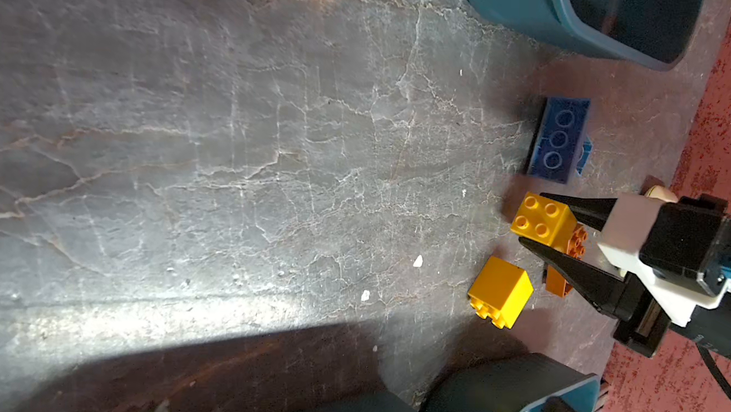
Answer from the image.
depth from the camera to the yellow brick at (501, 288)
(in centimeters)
About 30.1 cm from the camera.
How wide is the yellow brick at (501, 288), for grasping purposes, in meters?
roughly 0.042 m
